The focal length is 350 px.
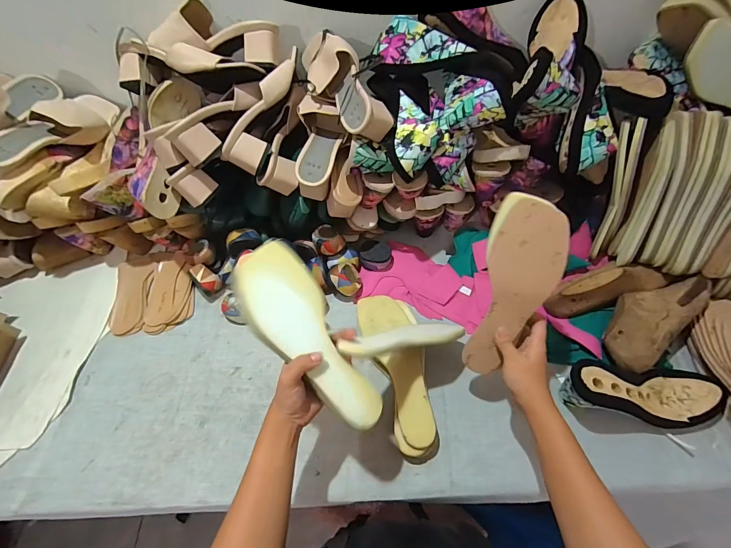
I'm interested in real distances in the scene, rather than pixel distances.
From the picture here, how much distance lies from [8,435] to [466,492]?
0.72m

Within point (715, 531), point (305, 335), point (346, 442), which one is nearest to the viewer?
point (305, 335)

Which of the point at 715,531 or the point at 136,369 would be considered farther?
the point at 715,531

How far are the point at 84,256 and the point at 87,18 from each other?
0.45 m

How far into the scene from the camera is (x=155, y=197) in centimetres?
54.8

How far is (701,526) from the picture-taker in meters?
0.75

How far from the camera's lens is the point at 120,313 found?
0.66 metres

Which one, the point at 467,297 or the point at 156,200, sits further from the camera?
the point at 467,297

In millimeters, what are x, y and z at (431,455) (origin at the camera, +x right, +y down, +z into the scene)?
(97, 268, 512)

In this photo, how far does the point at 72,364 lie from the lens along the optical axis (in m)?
0.62

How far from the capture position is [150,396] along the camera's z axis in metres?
0.58

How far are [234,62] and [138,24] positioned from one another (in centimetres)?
19.2

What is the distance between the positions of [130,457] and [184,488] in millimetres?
104

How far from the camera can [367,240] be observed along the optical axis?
0.71 metres

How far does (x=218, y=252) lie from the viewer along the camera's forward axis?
0.70 meters

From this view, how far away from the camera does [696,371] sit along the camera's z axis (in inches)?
21.50

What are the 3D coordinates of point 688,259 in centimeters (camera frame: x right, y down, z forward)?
(51.5, -2.3, 55.3)

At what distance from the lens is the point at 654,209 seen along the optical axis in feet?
1.80

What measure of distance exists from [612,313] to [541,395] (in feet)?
0.90

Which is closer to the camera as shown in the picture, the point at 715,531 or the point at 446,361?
the point at 446,361

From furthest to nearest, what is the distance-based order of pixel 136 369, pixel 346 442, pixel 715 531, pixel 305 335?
pixel 715 531, pixel 136 369, pixel 346 442, pixel 305 335

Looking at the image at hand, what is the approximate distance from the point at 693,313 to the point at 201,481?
0.79m

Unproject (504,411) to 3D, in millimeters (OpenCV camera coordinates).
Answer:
(215, 211, 534)
